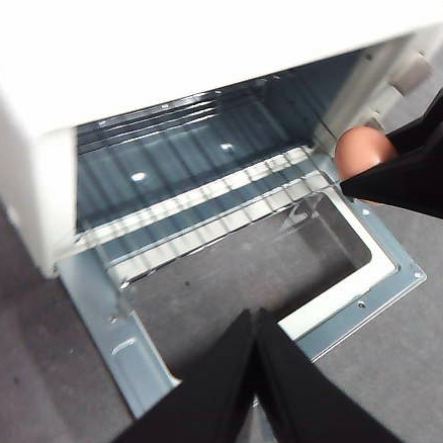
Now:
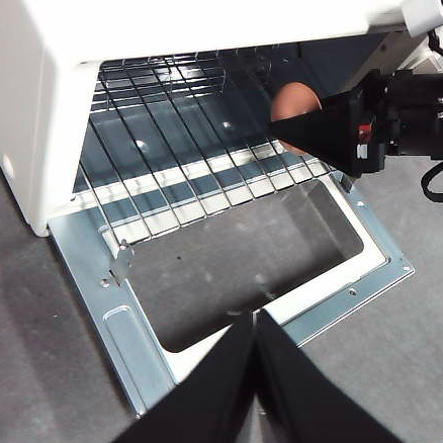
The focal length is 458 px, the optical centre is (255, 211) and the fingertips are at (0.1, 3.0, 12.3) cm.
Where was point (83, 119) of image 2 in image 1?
[70, 174]
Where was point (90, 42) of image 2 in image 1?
[60, 109]
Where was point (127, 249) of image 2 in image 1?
[128, 286]
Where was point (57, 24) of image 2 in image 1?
[27, 98]
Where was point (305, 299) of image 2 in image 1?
[315, 316]
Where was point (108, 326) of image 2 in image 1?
[117, 360]
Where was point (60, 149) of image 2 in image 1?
[52, 200]
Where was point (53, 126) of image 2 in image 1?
[40, 185]
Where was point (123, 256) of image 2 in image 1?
[126, 292]
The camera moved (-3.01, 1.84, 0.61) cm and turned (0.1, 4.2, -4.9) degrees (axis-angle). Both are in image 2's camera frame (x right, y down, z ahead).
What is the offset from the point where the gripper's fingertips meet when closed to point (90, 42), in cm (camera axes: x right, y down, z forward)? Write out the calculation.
Same point in image 1: (60, 109)
Lens distortion: small
Without the rotation = (60, 109) rotated by (-0.1, -4.2, 4.9) degrees = (29, 88)
Parallax in x = 29 − 90 = -61 px
Pixels from centre = 29 − 255 = -226 px
Depth = (focal length × move right − pixels from centre × move ahead) / parallax = (458 × (-3.01) − (-226) × 0.61) / (-61) = (-1378.58 − (-137.86)) / (-61) = -1240.72 / (-61) = 20.3 cm
Right of the camera = (x − centre x) × depth / focal length = (90 − 255) × 20.3 / 458 = -7.3 cm
Down from the camera = (y − centre y) × depth / focal length = (42 − 211) × 20.3 / 458 = -7.5 cm
Offset = (right, down, depth) − fingertips = (-7.3, -7.5, 20.3) − (0.1, 3.0, 12.3) = (-7.4, -10.5, 8.0) cm
Between the fingers? no
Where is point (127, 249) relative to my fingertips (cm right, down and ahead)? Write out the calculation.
Same point in image 1: (128, 286)
Lens distortion: small
Without the rotation = (128, 286) rotated by (-0.1, -4.2, 4.9) degrees = (85, 276)
Parallax in x = 85 − 127 = -42 px
Pixels from centre = 85 − 255 = -170 px
Depth = (focal length × move right − pixels from centre × move ahead) / parallax = (458 × (-3.01) − (-170) × 0.61) / (-42) = (-1378.58 − (-103.7)) / (-42) = -1274.88 / (-42) = 30.4 cm
Right of the camera = (x − centre x) × depth / focal length = (127 − 255) × 30.4 / 458 = -8.5 cm
Down from the camera = (y − centre y) × depth / focal length = (249 − 211) × 30.4 / 458 = 2.5 cm
Offset = (right, down, depth) − fingertips = (-8.5, 2.5, 30.4) − (0.1, 3.0, 12.3) = (-8.6, -0.5, 18.1) cm
Between the fingers? no
